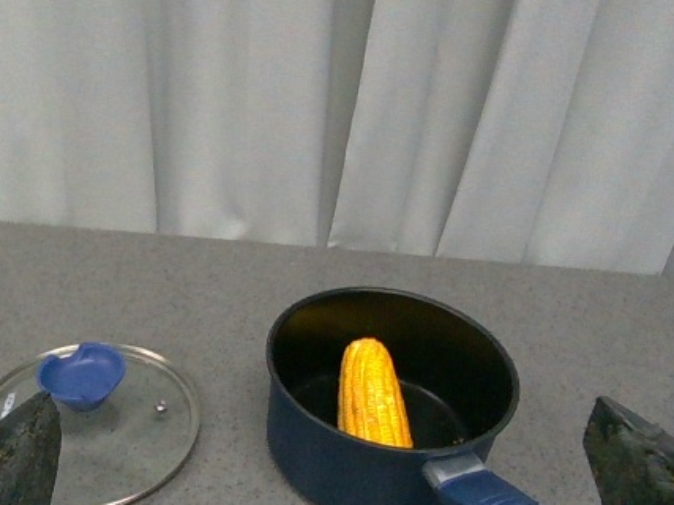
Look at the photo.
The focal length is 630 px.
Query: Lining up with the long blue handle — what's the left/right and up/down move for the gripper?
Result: 10.7 centimeters right; 19.4 centimeters down
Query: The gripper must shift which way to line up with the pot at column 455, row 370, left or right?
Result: right
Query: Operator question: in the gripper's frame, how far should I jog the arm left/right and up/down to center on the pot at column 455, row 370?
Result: 14.2 centimeters right; 22.3 centimeters down
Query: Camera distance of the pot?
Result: about 48.7 centimeters
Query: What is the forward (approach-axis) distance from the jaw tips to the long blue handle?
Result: about 16.2 centimeters
